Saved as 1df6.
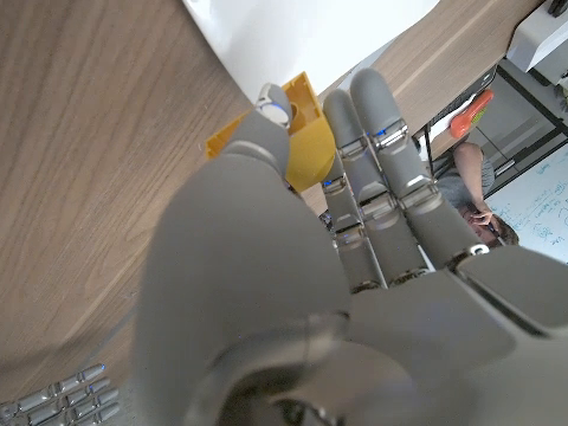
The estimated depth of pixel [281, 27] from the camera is eight inches.
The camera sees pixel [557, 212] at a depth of fifty-eight inches.
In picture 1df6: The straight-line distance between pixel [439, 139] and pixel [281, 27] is thirty-nine inches.
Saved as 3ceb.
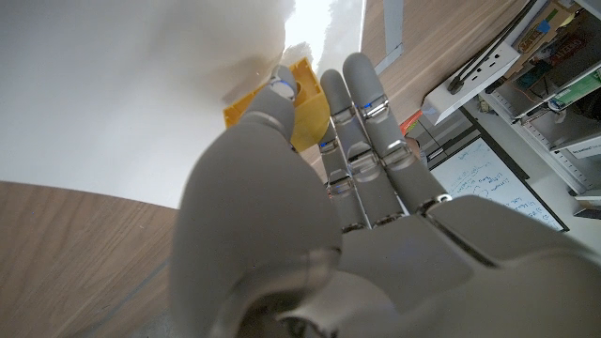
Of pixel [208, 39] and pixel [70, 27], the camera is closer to pixel [70, 27].
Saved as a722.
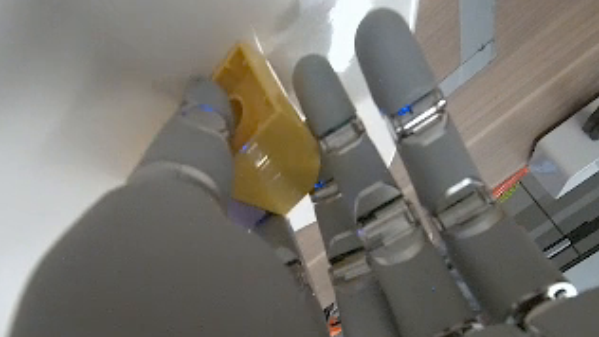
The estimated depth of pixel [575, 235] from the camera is sixty-eight inches.
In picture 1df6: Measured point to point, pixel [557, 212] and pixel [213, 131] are eighty-two inches apart.
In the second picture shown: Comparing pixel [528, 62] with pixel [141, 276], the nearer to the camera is pixel [141, 276].
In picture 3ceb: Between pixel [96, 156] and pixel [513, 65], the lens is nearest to pixel [96, 156].
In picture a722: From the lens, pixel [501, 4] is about nine inches away.
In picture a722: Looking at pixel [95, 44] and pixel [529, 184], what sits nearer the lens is pixel [95, 44].
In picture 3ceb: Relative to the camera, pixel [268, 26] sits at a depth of five inches.
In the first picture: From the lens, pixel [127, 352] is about twenty-six inches away.
